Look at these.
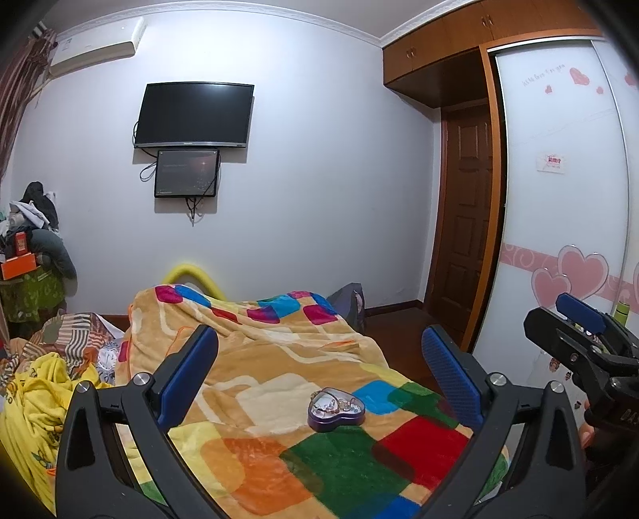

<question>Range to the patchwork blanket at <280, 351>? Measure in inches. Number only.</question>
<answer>22.0</answer>
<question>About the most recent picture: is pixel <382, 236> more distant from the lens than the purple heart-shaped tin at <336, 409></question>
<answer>Yes</answer>
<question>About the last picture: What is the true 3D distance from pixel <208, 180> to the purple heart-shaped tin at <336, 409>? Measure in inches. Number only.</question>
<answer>53.4</answer>
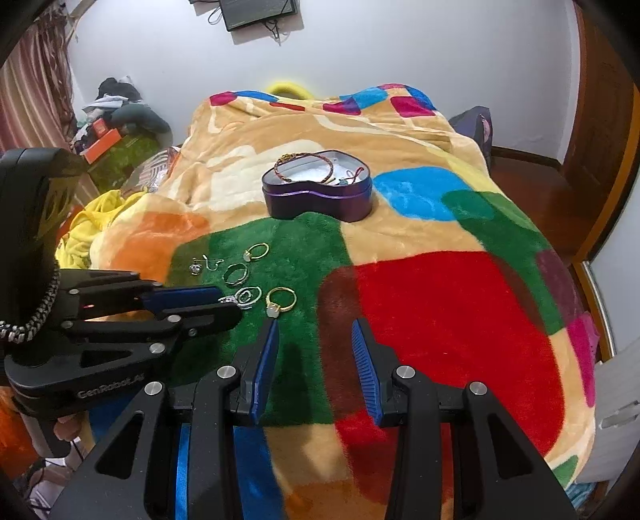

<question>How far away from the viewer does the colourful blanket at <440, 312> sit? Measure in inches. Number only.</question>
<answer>5.2</answer>
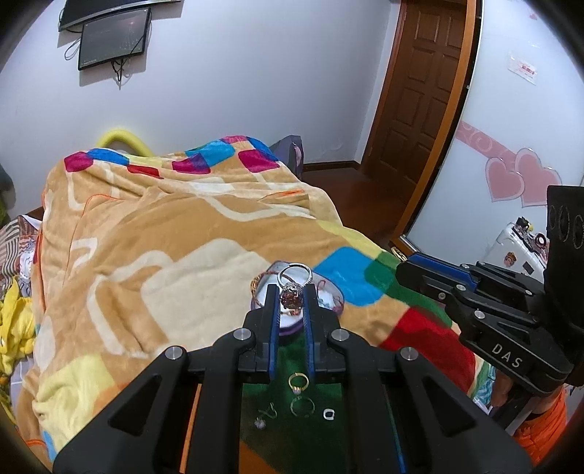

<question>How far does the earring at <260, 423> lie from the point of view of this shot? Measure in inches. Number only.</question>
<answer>5.6</answer>
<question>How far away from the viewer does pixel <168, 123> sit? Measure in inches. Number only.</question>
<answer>41.7</answer>
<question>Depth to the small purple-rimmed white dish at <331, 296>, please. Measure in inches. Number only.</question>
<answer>9.7</answer>
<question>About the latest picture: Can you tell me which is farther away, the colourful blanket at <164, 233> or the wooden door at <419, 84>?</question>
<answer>wooden door</answer>
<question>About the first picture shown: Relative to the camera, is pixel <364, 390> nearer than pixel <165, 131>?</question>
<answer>Yes</answer>
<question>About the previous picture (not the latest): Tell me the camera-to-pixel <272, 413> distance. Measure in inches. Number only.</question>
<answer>4.3</answer>
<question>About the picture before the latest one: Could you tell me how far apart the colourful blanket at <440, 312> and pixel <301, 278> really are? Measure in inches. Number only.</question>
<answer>3.7</answer>
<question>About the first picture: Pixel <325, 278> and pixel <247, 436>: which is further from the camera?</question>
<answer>pixel <325, 278></answer>
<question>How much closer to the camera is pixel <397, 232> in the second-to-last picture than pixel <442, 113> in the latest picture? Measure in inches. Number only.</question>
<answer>41.6</answer>
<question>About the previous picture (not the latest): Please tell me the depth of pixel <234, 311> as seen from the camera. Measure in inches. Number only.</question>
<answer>5.8</answer>
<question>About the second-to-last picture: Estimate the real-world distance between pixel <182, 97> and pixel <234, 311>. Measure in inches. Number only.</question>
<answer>70.1</answer>
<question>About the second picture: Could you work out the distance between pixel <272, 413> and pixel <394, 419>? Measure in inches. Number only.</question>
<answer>2.8</answer>
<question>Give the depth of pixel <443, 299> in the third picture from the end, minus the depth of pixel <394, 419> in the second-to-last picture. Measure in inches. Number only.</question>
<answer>78.7</answer>
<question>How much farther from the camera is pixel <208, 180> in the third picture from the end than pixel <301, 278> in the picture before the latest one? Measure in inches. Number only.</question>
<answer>44.2</answer>
